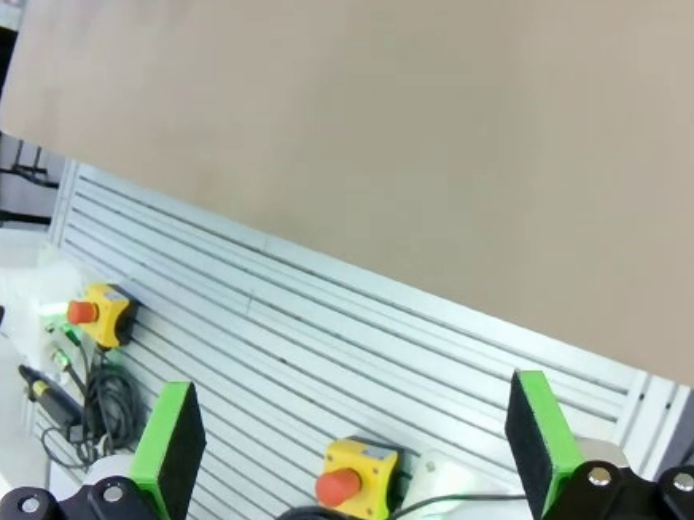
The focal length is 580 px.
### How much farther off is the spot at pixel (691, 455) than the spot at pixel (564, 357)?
About 544 millimeters.

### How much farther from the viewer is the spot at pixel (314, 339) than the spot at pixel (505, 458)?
The spot at pixel (314, 339) sits 128 millimeters further back.

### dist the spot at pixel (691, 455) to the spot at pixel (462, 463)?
About 848 millimeters.

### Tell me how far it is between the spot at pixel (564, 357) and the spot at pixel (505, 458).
I'd say 126 millimeters.

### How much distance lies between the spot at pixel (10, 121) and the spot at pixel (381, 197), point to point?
It's about 749 millimeters.

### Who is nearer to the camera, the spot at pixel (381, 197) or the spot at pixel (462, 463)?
It's the spot at pixel (381, 197).

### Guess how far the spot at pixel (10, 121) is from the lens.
879 millimeters.

